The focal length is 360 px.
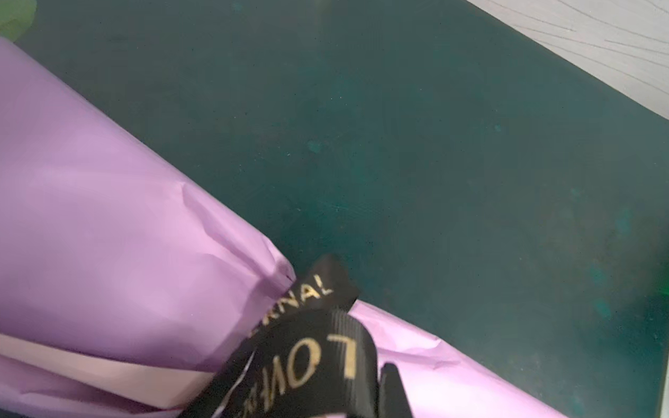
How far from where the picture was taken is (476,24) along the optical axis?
49.1cm

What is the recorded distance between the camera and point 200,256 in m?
0.213

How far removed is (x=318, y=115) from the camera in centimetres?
36.0

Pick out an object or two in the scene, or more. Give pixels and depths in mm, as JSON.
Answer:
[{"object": "black ribbon", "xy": [314, 359], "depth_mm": 84}]

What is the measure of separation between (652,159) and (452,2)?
34.2cm

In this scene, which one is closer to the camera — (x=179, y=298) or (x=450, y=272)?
(x=179, y=298)

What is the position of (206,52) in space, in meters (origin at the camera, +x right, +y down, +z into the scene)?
(-0.132, -0.155, 0.388)

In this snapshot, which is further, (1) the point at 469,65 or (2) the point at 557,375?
(1) the point at 469,65

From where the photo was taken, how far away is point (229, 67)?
381 mm

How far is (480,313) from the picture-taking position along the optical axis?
0.889ft

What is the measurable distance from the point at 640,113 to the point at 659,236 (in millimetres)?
201

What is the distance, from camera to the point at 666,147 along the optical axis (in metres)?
0.401

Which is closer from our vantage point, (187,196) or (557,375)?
(187,196)

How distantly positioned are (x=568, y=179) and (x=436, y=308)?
0.217 metres

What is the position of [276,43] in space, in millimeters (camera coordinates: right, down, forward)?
(-65, -178, 411)

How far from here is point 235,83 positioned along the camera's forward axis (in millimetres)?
369

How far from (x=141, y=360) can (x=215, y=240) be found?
65mm

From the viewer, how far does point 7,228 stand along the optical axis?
0.190 meters
